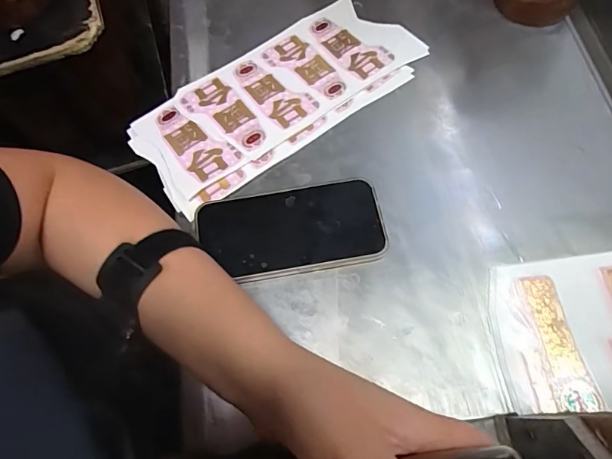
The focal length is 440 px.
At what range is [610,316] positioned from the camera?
0.353 meters

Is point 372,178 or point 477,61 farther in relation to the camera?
point 477,61

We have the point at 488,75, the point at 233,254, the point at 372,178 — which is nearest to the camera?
the point at 233,254

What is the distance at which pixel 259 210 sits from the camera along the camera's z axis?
38.1cm

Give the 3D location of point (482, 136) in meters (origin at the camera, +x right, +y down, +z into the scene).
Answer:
(0.168, -0.089, 0.427)

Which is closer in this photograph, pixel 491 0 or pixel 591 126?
pixel 591 126

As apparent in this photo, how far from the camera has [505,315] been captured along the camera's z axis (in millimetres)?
354

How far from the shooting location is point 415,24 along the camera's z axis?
1.554 ft

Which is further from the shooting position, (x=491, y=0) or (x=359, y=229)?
(x=491, y=0)

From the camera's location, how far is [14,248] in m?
0.286

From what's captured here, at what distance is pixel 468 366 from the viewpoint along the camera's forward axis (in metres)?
0.339

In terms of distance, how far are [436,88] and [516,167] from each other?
0.111m

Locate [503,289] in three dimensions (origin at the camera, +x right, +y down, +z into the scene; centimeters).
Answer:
(15.9, 4.9, 36.2)

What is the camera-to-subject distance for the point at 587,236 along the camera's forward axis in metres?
0.377

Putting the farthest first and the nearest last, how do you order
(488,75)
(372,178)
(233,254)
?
1. (488,75)
2. (372,178)
3. (233,254)

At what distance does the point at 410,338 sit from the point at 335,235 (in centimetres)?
10.1

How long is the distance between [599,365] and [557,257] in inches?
3.39

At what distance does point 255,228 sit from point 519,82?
30.9 cm

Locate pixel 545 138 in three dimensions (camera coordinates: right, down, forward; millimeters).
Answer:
(227, -87, 427)

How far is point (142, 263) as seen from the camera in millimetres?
277

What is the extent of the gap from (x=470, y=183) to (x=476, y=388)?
0.177m

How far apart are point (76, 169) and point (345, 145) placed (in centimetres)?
23.4

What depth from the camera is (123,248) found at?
0.929 ft
